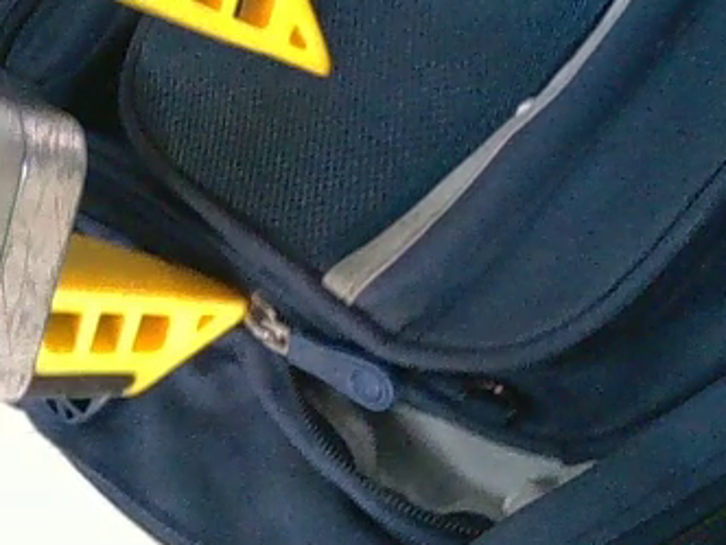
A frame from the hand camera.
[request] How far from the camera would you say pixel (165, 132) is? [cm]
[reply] 22.8 centimeters
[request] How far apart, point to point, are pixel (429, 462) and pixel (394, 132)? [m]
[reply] 0.079 meters
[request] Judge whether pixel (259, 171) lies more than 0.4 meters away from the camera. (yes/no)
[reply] no
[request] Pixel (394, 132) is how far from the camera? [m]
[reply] 0.208 meters
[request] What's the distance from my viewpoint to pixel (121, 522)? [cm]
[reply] 26.2 centimeters
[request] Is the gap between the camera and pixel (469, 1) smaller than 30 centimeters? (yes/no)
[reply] yes
